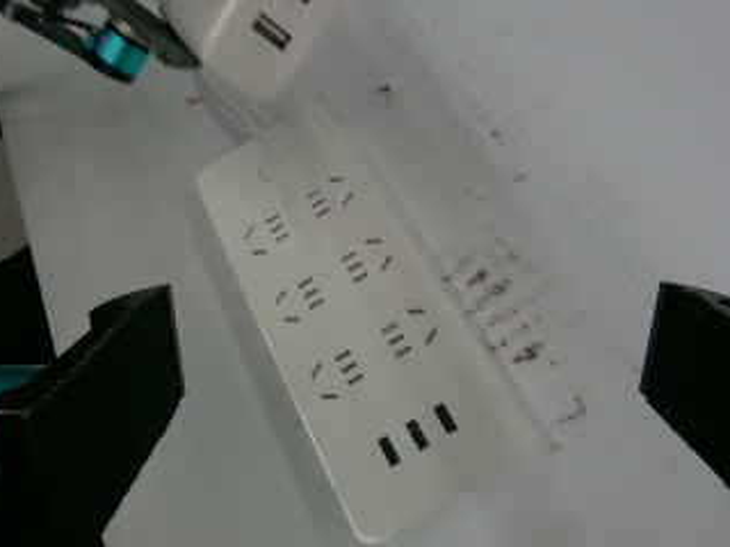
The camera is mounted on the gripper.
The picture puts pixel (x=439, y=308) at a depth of two hundred twenty-nine millimetres.
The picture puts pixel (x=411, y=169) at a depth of two hundred eighty-eight millimetres.
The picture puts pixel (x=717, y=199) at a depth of two hundred forty-four millimetres.
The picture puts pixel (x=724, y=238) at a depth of two hundred thirty-eight millimetres.
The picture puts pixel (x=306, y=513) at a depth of two hundred thirty-nine millimetres.
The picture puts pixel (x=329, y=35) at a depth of three hundred thirty-six millimetres.
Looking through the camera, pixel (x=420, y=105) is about three hundred one millimetres away.
